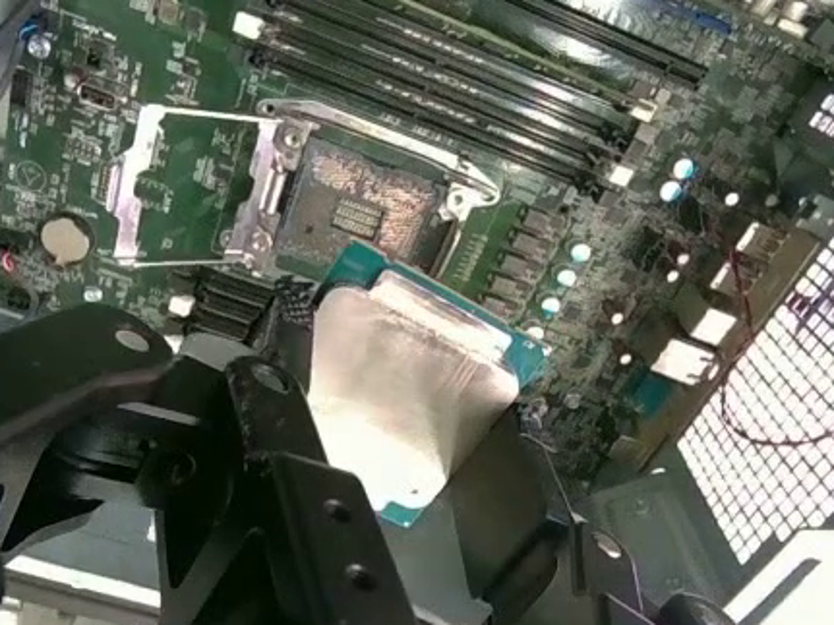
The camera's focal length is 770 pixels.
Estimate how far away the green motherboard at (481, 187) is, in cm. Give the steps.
True size ≈ 27.9 cm
Edge pixels: (46, 50), (720, 263)
Apparent size = √((720 − 46)² + (263 − 50)²) = 707 px
Distance = focal length × true size ÷ apparent size = 770 × 27.9 ÷ 707 = 30.4 cm
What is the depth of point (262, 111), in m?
0.294
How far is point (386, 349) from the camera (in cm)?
14.2
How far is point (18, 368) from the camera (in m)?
0.086
